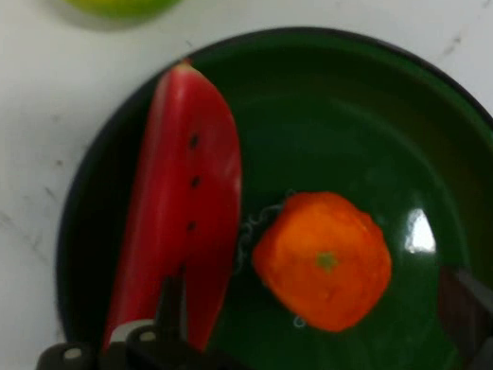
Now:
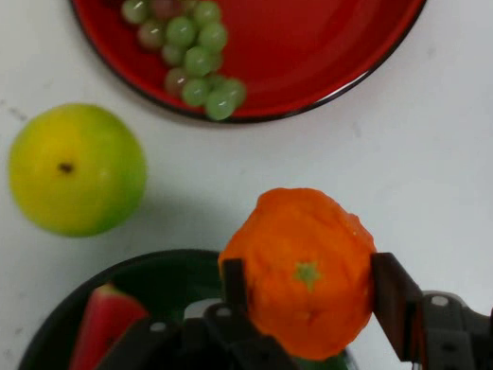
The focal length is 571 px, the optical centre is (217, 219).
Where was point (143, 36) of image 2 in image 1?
out of view
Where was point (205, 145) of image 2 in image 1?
out of view
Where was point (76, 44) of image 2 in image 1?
out of view
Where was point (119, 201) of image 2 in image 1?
out of view
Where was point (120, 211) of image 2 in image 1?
out of view
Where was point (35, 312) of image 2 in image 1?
[76, 138]
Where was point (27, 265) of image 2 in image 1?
[59, 77]
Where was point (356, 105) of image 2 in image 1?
out of view
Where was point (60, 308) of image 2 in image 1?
[111, 123]
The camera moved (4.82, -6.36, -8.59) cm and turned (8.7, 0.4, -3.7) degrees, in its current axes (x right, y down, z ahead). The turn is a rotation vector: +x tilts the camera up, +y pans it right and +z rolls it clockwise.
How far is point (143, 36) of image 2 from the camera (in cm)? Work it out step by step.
Same point in image 1: out of view, so can't triangulate
Depth ≈ 36.8 cm
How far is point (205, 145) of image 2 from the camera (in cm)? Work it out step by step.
Same point in image 1: out of view, so can't triangulate
Depth ≈ 38.2 cm
